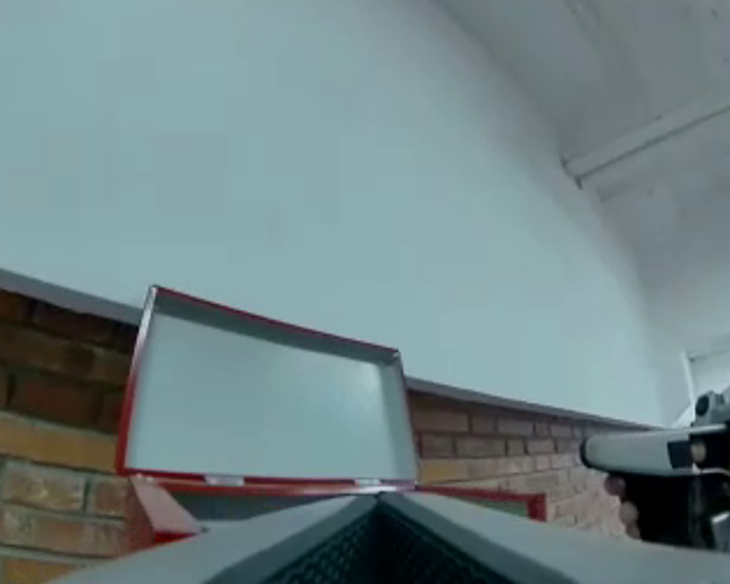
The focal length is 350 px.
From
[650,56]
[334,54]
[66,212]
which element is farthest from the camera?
[650,56]

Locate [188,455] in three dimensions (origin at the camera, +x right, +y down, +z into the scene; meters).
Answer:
(-0.172, 0.156, 0.299)

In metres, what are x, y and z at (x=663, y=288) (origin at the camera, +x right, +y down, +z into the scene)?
(2.830, -0.079, 2.700)

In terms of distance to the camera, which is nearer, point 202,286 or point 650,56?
point 202,286

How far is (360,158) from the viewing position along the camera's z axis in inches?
25.81

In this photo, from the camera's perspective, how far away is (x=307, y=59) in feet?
2.123

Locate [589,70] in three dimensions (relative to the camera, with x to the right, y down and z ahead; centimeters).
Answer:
(122.4, -125.3, 157.1)

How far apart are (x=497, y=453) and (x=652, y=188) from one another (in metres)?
2.678

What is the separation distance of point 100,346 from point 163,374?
17.7 cm

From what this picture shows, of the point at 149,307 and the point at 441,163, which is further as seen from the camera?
the point at 441,163

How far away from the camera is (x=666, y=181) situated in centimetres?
215.4

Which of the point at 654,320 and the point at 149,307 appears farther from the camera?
the point at 654,320

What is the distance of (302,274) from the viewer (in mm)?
494

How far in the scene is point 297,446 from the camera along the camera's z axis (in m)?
0.378

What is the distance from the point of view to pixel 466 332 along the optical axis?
705 mm

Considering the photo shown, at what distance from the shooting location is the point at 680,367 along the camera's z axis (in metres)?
2.323

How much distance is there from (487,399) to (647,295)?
317.7 cm

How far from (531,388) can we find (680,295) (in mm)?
3070

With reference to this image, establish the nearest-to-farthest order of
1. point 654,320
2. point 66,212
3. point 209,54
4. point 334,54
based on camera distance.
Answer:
point 66,212 < point 209,54 < point 334,54 < point 654,320

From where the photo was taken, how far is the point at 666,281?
8.858 ft

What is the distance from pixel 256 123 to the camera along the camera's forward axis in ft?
1.710

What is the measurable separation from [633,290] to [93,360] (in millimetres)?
3165

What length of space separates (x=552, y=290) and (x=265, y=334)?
101.8cm
